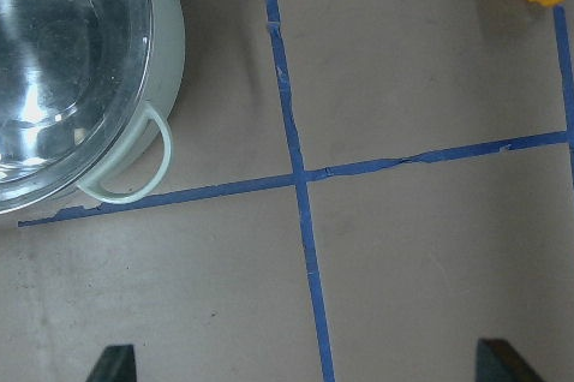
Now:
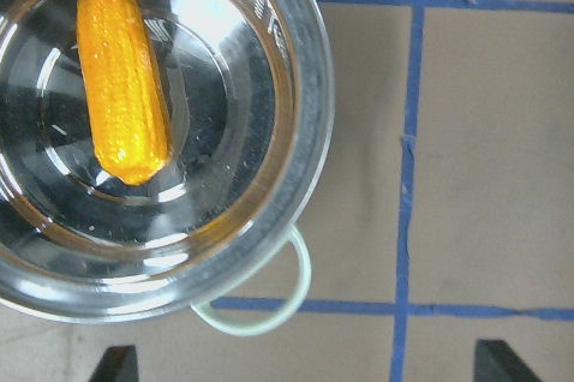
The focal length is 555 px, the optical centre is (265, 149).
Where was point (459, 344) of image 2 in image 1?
[357, 198]
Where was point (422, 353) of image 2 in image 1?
[325, 212]
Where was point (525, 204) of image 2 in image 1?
[391, 62]
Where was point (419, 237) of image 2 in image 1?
[302, 111]
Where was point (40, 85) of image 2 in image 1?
out of view
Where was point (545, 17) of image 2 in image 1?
out of view
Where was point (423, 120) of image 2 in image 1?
[284, 6]
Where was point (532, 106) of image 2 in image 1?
out of view
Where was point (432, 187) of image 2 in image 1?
[305, 64]
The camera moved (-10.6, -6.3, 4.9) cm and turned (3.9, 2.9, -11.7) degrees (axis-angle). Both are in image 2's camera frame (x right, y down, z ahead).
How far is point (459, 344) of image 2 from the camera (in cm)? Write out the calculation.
Match in image 1: (357, 198)
Lens distortion: small
Without the rotation = (357, 198) rotated by (-3.9, -2.9, 11.7) degrees = (314, 251)
Parallax in x = 314 - 459 = -145 px
Pixels from centre = 314 - 265 = 49 px
Depth = (focal length · move right - pixels from centre · move ahead) / parallax = (555 · (-10.6) - 49 · 4.9) / (-145) = (-5883 - 240.1) / (-145) = -6123.1 / (-145) = 42.2 cm
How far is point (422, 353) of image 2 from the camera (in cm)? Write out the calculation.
Match in image 1: (325, 212)
Lens distortion: small
Without the rotation = (325, 212) rotated by (-3.9, -2.9, 11.7) degrees = (279, 258)
Parallax in x = 279 - 422 = -143 px
Pixels from centre = 279 - 265 = 14 px
Depth = (focal length · move right - pixels from centre · move ahead) / parallax = (555 · (-10.6) - 14 · 4.9) / (-143) = (-5883 - 68.6) / (-143) = -5951.6 / (-143) = 41.6 cm
